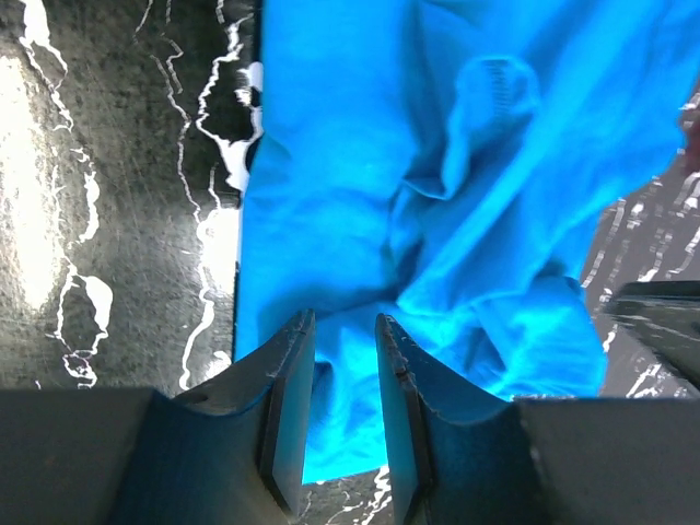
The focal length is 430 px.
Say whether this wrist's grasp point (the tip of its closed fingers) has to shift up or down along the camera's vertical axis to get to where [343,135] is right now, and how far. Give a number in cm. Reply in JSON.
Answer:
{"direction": "up", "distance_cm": 7.1}

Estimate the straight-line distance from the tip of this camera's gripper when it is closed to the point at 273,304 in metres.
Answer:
0.06

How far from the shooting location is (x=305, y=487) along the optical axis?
304 millimetres

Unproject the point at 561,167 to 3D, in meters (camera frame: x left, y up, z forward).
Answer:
(-0.101, 0.047, 0.203)

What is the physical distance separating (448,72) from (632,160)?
0.392 feet

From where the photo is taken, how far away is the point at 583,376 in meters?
0.23

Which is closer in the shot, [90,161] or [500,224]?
[90,161]

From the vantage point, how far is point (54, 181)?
0.14m

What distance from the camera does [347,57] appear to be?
6.03 inches

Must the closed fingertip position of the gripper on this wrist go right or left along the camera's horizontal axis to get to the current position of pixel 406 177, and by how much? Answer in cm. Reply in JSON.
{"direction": "right", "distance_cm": 2.6}

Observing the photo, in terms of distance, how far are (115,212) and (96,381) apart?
0.09 metres

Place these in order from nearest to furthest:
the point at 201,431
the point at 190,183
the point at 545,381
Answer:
the point at 201,431
the point at 190,183
the point at 545,381

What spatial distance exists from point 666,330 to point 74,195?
9.94 inches

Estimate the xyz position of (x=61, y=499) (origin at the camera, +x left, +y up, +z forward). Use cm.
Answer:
(1.9, -1.6, 2.8)

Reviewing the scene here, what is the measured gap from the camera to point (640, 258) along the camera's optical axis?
1.033 ft

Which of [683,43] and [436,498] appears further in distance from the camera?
[683,43]

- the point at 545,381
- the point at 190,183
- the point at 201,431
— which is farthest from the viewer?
the point at 545,381

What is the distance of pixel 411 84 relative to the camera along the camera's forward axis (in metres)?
0.17

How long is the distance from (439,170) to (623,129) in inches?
3.89

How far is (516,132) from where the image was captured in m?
0.17

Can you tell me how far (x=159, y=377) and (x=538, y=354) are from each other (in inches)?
7.76

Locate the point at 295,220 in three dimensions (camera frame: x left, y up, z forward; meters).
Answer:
(0.023, 0.019, 0.180)

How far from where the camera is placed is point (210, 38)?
0.463 ft

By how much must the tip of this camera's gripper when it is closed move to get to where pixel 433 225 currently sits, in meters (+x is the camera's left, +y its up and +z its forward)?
(-0.038, 0.037, 0.039)

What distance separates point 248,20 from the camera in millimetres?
143

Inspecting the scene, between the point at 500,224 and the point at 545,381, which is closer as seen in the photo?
the point at 500,224

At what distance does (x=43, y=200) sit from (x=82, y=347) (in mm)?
68
